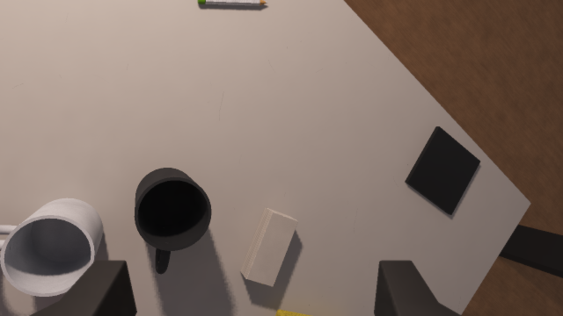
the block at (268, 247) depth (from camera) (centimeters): 50
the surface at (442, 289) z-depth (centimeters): 64
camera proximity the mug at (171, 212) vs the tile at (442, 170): mug
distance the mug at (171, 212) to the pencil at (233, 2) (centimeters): 27
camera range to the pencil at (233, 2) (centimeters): 49
